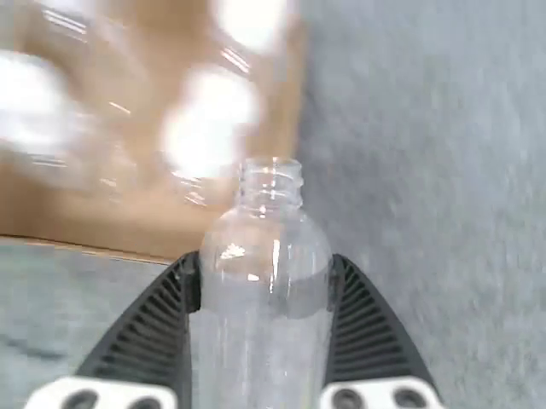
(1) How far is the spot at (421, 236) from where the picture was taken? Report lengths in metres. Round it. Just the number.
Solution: 0.28
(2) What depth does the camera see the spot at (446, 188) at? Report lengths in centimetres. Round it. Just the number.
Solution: 29
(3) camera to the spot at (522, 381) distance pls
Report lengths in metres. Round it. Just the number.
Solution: 0.28
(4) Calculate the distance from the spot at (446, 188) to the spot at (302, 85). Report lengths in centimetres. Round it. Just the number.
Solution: 13
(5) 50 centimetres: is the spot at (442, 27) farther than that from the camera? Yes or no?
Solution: no
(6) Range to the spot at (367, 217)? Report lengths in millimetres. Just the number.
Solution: 276
